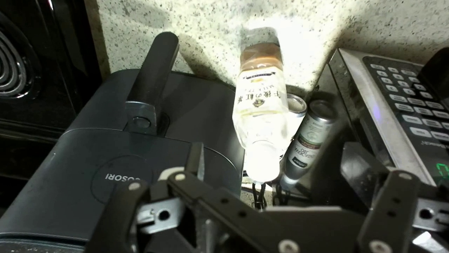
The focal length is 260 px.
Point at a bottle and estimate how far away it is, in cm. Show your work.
Pixel: (261, 105)
Edges: (232, 116), (288, 109)
Span in the image = √((288 - 232)² + (116 - 109)²) = 56 px
Actual span ≈ 5.8 cm
Distance from the camera = focal length · actual span / span in the image = 260 · 5.8 / 56 = 26.9 cm
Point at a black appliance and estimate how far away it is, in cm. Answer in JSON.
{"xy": [156, 109], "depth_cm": 28.4}
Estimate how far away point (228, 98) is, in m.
0.389
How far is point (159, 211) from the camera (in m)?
0.112
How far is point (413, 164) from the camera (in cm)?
19.3
